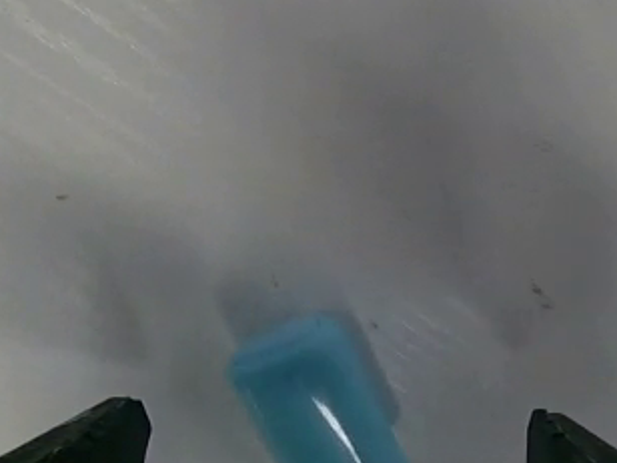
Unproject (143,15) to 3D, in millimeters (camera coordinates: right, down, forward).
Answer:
(-28, -36, 142)

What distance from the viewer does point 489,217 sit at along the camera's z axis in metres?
0.153

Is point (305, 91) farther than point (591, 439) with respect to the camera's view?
Yes

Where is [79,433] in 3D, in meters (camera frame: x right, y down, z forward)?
(-0.036, 0.032, 0.124)

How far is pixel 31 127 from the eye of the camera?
148 millimetres

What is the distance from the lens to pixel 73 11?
0.142 meters

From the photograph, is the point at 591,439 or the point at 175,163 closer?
the point at 591,439

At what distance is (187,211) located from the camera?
0.153m

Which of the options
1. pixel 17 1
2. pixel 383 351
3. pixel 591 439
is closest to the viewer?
pixel 591 439

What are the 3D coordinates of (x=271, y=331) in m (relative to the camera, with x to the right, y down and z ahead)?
(-0.007, 0.020, 0.154)

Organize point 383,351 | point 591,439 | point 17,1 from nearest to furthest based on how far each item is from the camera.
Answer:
point 591,439 → point 17,1 → point 383,351

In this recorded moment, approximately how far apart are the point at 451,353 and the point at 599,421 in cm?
3.9

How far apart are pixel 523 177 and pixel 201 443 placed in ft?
0.287

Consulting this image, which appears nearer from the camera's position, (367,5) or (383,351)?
(367,5)

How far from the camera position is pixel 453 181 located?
15.1 centimetres

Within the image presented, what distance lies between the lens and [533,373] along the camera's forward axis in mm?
164

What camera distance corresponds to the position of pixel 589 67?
0.476 feet

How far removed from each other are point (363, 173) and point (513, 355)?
51 millimetres

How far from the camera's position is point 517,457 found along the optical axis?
0.561ft

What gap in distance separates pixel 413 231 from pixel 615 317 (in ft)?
0.157

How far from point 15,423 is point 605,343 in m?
0.127

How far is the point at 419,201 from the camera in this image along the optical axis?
15.2cm
